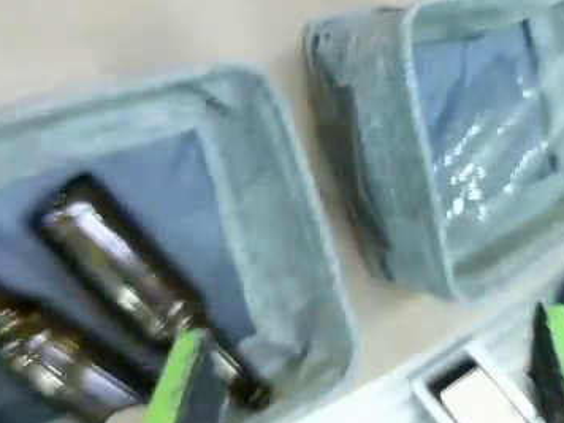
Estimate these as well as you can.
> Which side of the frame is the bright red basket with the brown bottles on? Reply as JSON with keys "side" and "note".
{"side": "left", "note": "the basket holding the brown bottles is grey-green, not bright red"}
> How long would a straight line from the spot at pixel [281, 388] to the Bottle basket @ [297, 319] be in cm?
5.2 centimetres
> What is the depth value of the spot at pixel [350, 221] in cm?
45.5 centimetres
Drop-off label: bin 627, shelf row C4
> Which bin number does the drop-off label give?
Bin 627
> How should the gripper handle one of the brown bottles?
Grip the body firmly but gently
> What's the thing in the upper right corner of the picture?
A grey-green fabric basket
